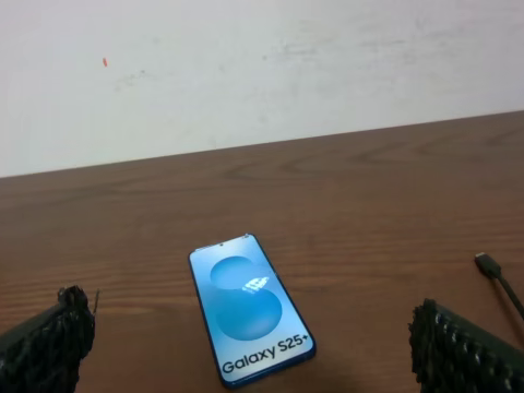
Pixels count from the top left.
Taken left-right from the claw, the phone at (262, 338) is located 0.7 cm to the right.
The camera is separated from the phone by 27.1 cm.
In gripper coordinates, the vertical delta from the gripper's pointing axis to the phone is 14.5 cm down.
